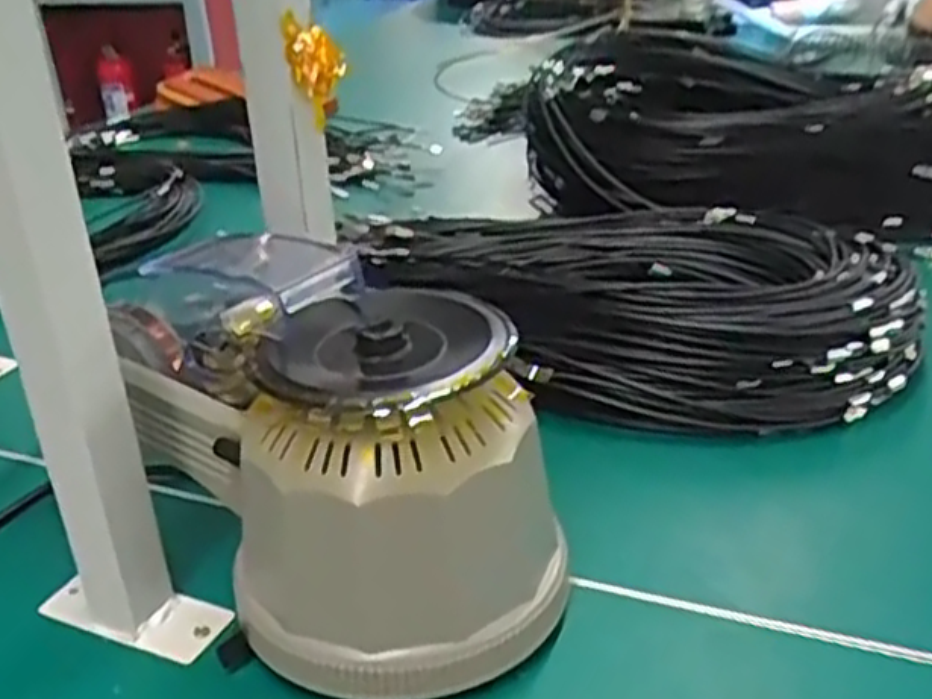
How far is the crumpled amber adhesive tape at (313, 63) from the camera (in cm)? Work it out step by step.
Opposite edges: (288, 10), (321, 131)
Actual size: about 6.8 cm
Apparent size = sqrt((321 - 288)^2 + (131 - 10)^2) = 125 px
Focal length: about 980 px
Distance from the camera = focal length * actual size / apparent size = 980 * 6.8 / 125 = 53.3 cm
